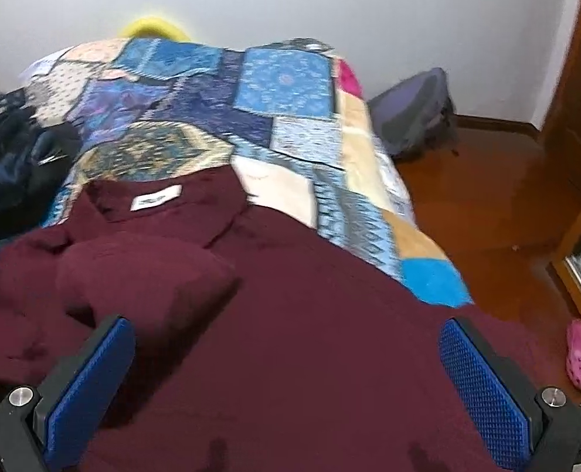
Depth reading at the maroon garment near (295, 359)?
[A] 0.466 metres
[B] 0.229 metres
[B] 0.229 metres
Say the depth of the point at (401, 157).
[A] 0.437 metres
[B] 0.240 metres
[C] 1.454 metres
[D] 0.798 metres
[C] 1.454 metres
Where along the depth axis is the patchwork bedspread near (295, 107), counting from the camera?
[A] 0.097 metres
[B] 0.683 metres
[C] 0.356 metres
[D] 0.185 metres
[B] 0.683 metres
Please report the distance between the lens and the point at (345, 330).
[A] 0.561 metres
[B] 1.220 metres
[C] 0.118 metres
[D] 0.258 metres
[D] 0.258 metres
Along the viewing direction, how far away is the point at (179, 206)?
[A] 1.538 metres
[B] 0.556 metres
[C] 0.925 metres
[D] 0.334 metres
[D] 0.334 metres
Which object, the point at (227, 453) or the point at (114, 27), has more distance to the camera?
[A] the point at (227, 453)
[B] the point at (114, 27)
[B] the point at (114, 27)
